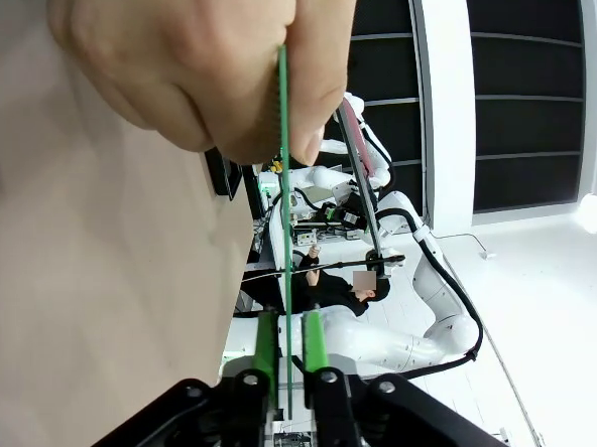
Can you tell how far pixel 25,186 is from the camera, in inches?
About 8.1 inches
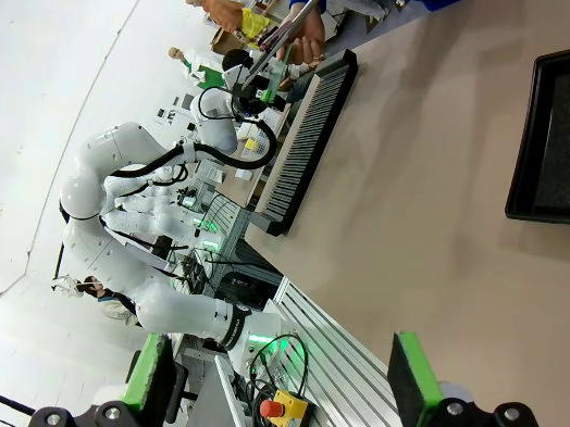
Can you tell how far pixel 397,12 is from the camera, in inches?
About 113.9 inches
